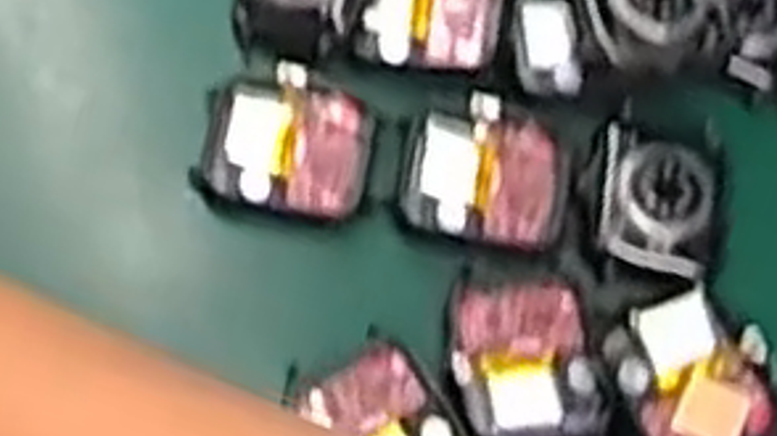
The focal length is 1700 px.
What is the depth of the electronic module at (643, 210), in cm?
43.8
